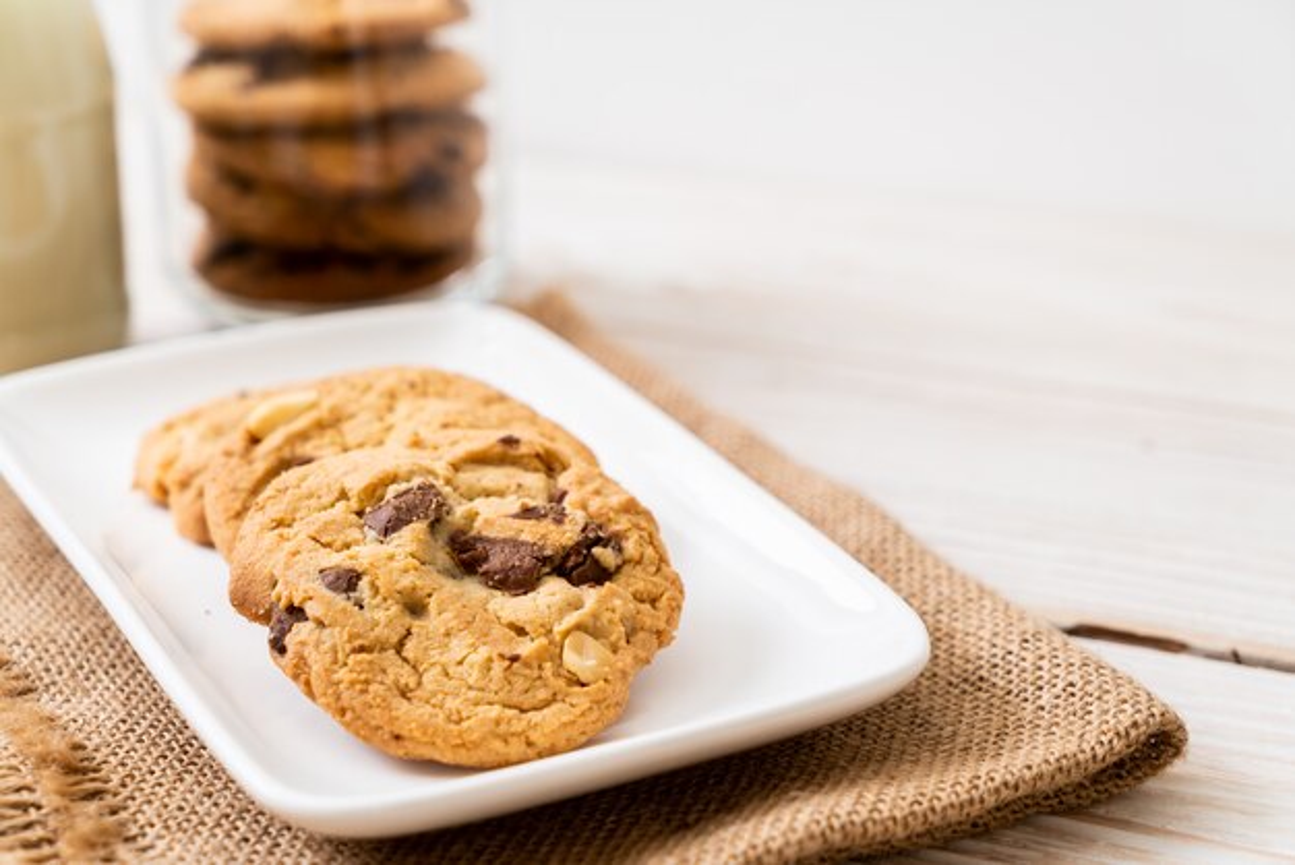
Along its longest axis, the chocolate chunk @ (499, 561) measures 1.5 cm.
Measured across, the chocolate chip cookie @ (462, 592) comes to 7.3 cm.
